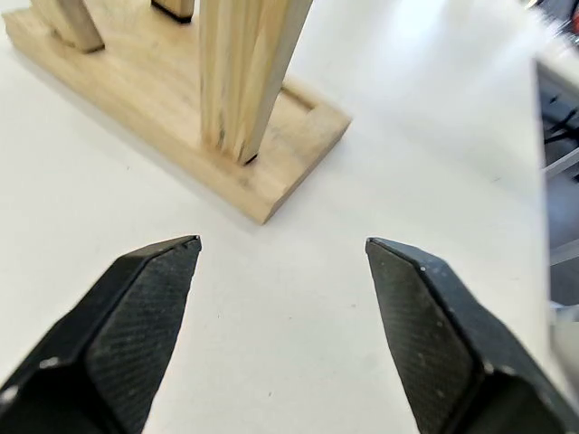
Query: Between point [129, 22] and point [85, 132], how far is it, in cm? A rough figure will do.
Result: approximately 12 centimeters
Query: does the camera sit more than 30 centimeters from point [158, 90]
Yes or no?
Result: no
Query: What's the range from the camera to point [129, 22], in cm? A rough figure will do.
Result: approximately 24 centimeters
